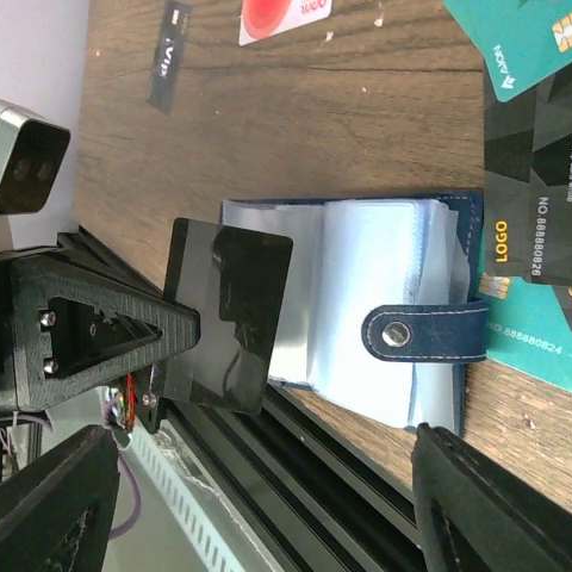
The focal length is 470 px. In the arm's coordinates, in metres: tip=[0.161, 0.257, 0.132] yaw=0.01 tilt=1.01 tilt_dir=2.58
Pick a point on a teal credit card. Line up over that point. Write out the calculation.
Teal credit card: at (526, 38)
Spot straight below the gripper: (533, 388)
Error right in the image ≈ 0.003 m
Error up in the image ≈ 0.126 m
Image right, in the arm's axes = (cos(yaw), sin(yaw)) = (cos(0.01), sin(0.01)) = (1.000, 0.010)
Image up, in the arm's axes = (-sin(yaw), cos(yaw)) = (-0.010, 1.000)
Move = error right × image right + error up × image up = 0.003 × (1.000, 0.010) + 0.126 × (-0.010, 1.000) = (0.002, 0.126) m
New position = tip + move = (0.161, 0.257) + (0.002, 0.126) = (0.163, 0.383) m
Distance to move = √(0.002² + 0.126²) = 0.126 m
Lined up to begin with (within 0.02 m)? 0.126 ≥ 0.02, so no
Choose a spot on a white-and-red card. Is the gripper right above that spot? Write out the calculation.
White-and-red card: at (266, 18)
Spot straight below the gripper: (533, 388)
Error right in the image ≈ -0.147 m
Error up in the image ≈ 0.207 m
Image right, in the arm's axes = (cos(yaw), sin(yaw)) = (cos(0.01), sin(0.01)) = (1.000, 0.010)
Image up, in the arm's axes = (-sin(yaw), cos(yaw)) = (-0.010, 1.000)
Move = error right × image right + error up × image up = -0.147 × (1.000, 0.010) + 0.207 × (-0.010, 1.000) = (-0.149, 0.206) m
New position = tip + move = (0.161, 0.257) + (-0.149, 0.206) = (0.012, 0.463) m
Distance to move = √((-0.149)² + 0.206²) = 0.254 m
Lined up (within 0.02 m)? 0.254 ≥ 0.02, so no
